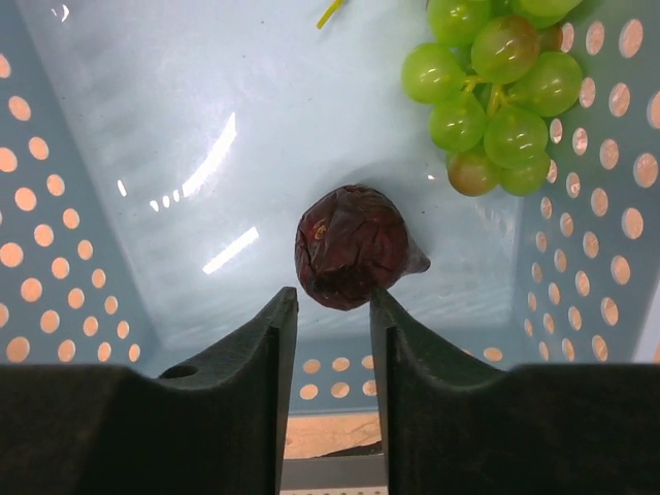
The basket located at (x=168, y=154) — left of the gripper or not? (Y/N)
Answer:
Y
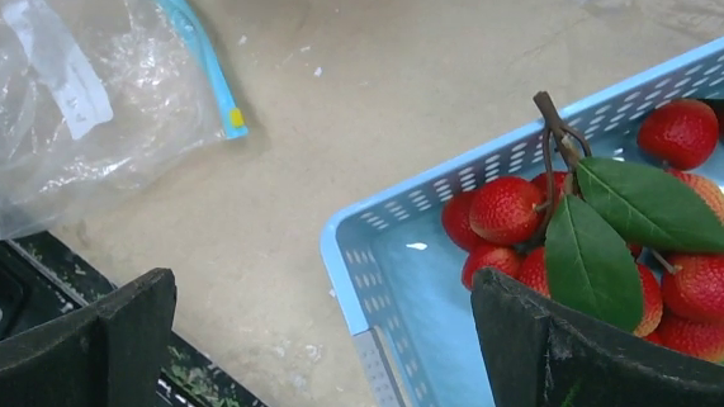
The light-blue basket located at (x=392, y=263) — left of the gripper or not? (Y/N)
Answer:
N
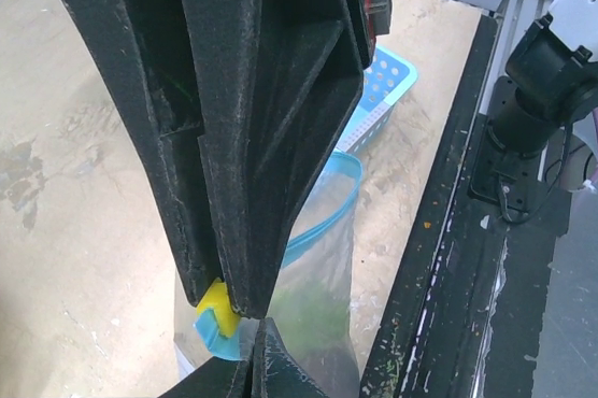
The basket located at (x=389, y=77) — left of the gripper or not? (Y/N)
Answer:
N
